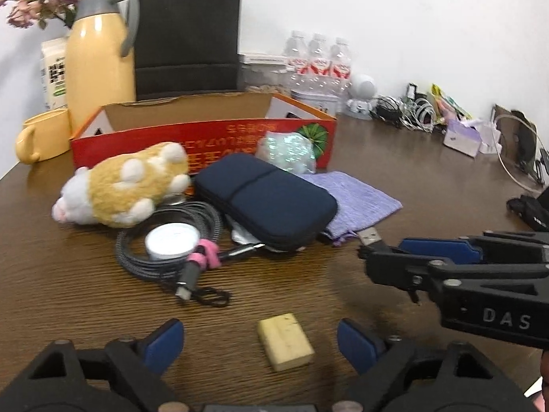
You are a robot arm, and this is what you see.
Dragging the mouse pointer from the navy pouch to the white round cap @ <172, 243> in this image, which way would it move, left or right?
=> left
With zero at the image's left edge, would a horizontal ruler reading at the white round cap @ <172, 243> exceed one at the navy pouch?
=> no
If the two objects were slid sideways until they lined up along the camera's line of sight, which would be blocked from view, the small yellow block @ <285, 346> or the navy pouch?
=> the navy pouch
